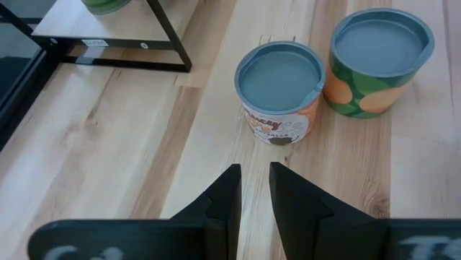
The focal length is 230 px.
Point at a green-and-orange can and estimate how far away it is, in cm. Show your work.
Pixel: (382, 44)
Edge pixels: (333, 32), (403, 84)
Apparent span = sqrt((403 - 333)^2 + (84 - 32)^2) = 87 px
Physical span ≈ 6.1 cm
Distance = focal length * physical span / apparent span = 230 * 6.1 / 87 = 16.1 cm
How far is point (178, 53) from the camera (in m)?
0.238
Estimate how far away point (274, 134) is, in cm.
18.6
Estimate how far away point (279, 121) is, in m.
0.165
